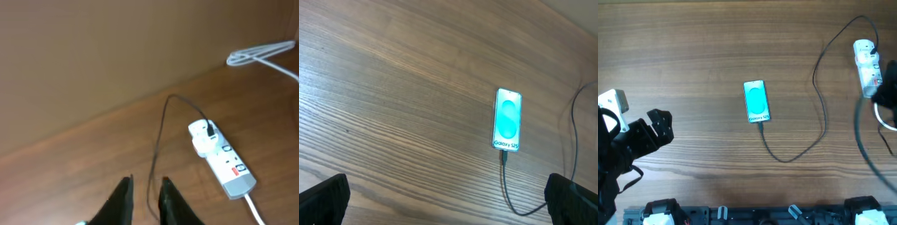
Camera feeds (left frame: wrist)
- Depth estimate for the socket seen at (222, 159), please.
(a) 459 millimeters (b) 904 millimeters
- (a)
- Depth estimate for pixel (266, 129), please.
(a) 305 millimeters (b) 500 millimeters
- (b)
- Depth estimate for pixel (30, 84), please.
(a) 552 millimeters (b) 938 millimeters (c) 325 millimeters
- (a)
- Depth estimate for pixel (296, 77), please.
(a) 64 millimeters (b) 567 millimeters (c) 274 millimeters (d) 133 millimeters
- (b)
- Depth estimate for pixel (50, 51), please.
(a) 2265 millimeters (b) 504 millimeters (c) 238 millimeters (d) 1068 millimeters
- (b)
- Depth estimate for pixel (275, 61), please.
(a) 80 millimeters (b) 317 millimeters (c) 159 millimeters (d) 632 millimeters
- (d)
